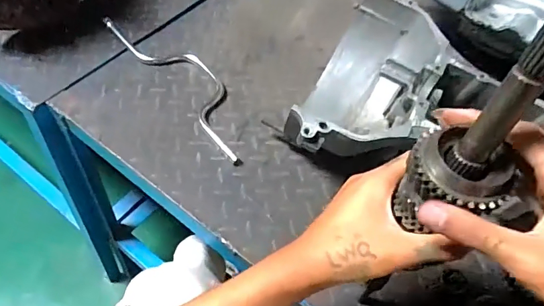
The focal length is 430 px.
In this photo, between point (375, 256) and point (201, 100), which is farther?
point (201, 100)

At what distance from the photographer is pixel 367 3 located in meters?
0.655

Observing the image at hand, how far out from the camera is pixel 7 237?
1183 millimetres

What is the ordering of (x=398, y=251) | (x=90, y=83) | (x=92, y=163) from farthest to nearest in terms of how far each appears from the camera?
1. (x=92, y=163)
2. (x=90, y=83)
3. (x=398, y=251)

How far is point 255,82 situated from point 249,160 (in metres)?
0.160

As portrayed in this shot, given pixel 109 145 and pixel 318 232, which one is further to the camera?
pixel 109 145

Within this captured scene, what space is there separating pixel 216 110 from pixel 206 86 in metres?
0.051

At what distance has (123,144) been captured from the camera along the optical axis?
579mm

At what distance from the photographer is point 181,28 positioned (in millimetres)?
742

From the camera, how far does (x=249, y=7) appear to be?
30.86 inches

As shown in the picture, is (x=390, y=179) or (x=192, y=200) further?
(x=192, y=200)

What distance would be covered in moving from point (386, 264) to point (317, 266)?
0.051m

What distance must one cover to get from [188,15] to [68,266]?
2.663 feet

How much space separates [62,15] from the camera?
0.681 metres

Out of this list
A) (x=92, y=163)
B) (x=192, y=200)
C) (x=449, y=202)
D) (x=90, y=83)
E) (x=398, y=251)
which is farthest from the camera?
(x=92, y=163)

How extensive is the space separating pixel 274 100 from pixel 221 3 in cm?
24.4

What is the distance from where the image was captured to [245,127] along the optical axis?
2.075 feet

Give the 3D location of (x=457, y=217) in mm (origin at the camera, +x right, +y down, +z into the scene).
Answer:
(115, 41, 289)

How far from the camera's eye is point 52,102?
2.003ft

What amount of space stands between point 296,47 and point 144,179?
1.175ft

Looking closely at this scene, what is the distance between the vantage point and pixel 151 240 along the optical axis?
0.987m

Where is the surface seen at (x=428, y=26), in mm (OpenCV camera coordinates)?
(207, -170, 617)

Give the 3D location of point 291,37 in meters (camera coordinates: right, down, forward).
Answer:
(0.031, -0.200, 0.759)
